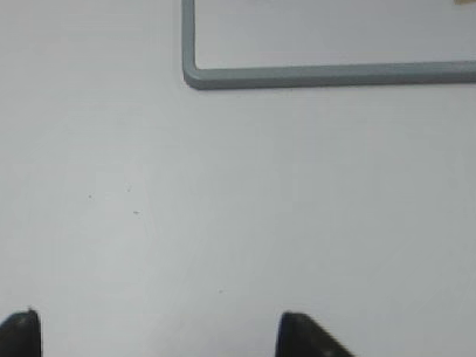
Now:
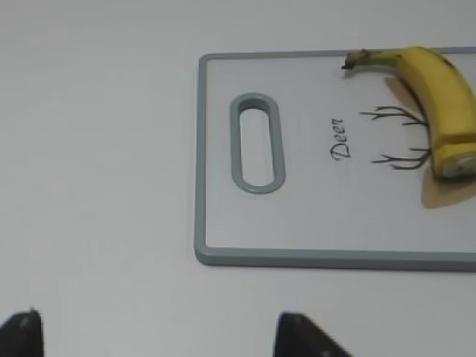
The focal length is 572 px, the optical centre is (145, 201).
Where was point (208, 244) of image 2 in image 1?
[199, 65]
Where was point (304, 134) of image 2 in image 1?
out of view
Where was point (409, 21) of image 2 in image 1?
out of view
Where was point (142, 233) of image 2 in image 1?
[120, 53]
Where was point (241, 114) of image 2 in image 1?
out of view
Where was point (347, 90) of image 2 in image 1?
out of view
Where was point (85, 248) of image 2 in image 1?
[56, 76]
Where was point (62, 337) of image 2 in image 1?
[41, 183]
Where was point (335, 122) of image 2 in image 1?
out of view
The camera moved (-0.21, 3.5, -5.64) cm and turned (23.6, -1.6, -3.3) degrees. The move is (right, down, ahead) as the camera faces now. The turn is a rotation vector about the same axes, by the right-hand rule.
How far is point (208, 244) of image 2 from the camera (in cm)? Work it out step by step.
Match in image 1: (199, 65)
Lens distortion: small
Corrected for the turn = (199, 65) rotated by (-23.6, 1.6, 3.3) degrees = (216, 308)
Shift in y = 308 - 244 = 64 px
Pixels from centre = 308 - 201 = 107 px
Depth = (focal length × move down - pixels from centre × move ahead) / shift = (572 × 3.5 - 107 × (-5.64)) / 64 = (2002 - (-603.48)) / 64 = 2605.48 / 64 = 40.7 cm
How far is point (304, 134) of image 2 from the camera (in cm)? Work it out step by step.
Match in image 1: out of view, so can't triangulate
Estimated depth ≈ 46.7 cm
